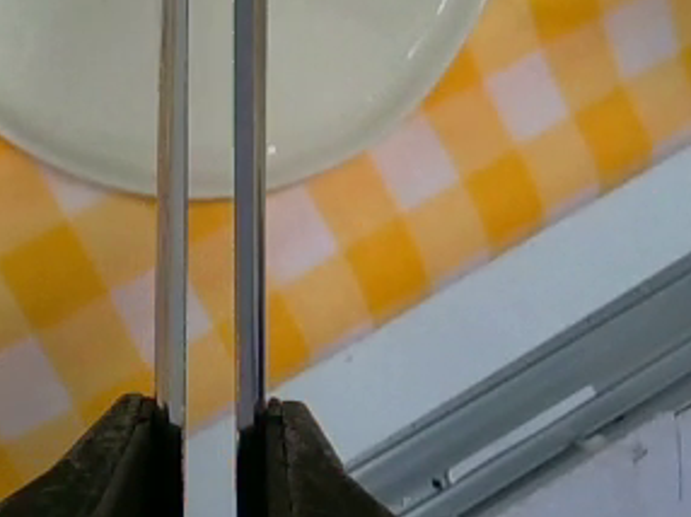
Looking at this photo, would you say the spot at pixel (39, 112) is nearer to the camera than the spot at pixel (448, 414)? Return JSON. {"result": true}
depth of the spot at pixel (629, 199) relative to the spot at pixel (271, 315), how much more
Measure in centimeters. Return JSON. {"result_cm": 7.3}
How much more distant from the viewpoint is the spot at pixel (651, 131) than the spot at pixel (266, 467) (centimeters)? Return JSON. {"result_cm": 25.8}
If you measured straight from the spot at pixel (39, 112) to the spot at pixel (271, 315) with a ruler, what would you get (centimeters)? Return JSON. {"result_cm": 9.8}
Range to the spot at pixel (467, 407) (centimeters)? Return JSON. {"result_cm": 36.8}
